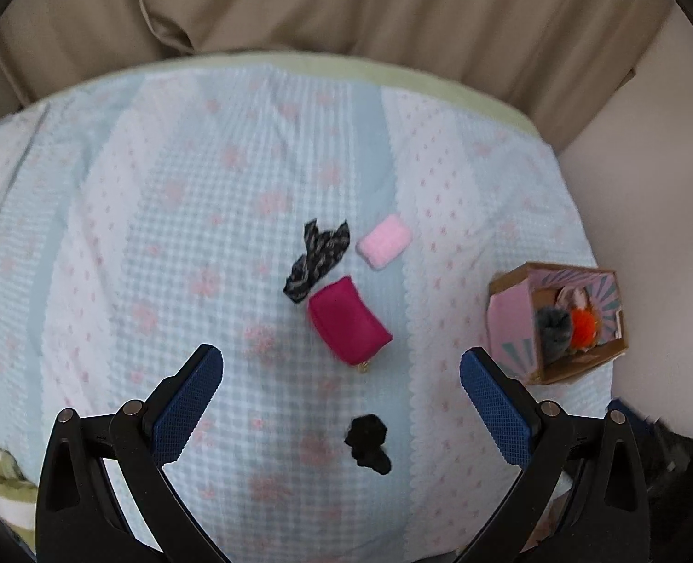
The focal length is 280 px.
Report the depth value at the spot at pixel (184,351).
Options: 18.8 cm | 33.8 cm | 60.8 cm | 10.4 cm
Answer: 33.8 cm
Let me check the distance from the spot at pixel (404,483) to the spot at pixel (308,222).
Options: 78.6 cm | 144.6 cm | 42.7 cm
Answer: 42.7 cm
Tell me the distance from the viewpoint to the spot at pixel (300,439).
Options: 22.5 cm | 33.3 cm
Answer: 33.3 cm
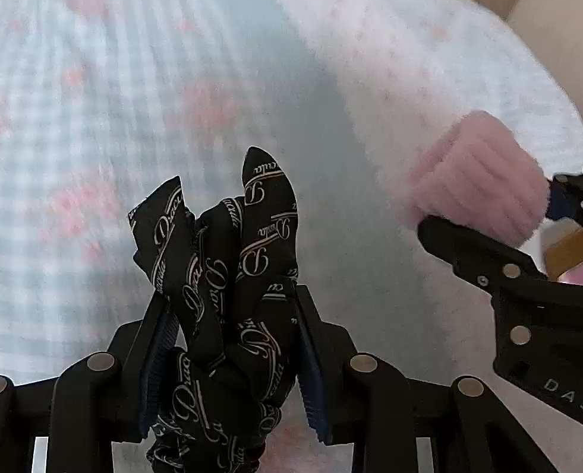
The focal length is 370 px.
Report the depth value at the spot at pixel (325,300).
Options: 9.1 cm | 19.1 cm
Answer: 19.1 cm
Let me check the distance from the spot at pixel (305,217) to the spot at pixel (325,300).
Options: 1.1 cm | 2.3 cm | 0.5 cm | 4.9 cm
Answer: 4.9 cm
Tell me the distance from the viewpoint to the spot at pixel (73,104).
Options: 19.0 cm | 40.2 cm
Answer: 19.0 cm
